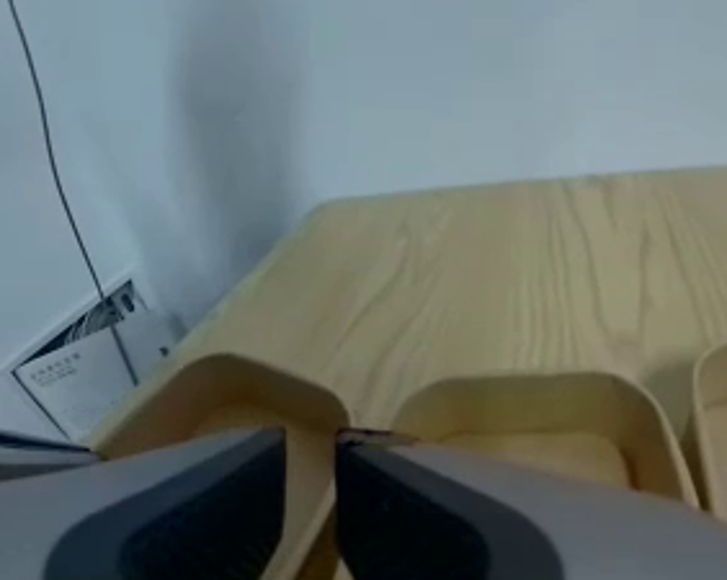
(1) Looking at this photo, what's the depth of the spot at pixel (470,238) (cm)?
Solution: Approximately 35.6 cm.
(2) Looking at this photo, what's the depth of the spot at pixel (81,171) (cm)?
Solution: Approximately 59.5 cm.
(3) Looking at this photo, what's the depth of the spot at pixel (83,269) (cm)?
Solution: Approximately 63.0 cm.
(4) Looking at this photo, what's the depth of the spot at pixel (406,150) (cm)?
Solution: Approximately 44.8 cm.
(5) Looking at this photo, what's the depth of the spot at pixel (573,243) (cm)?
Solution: Approximately 30.6 cm.
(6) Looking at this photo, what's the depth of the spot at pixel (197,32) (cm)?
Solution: Approximately 43.7 cm.
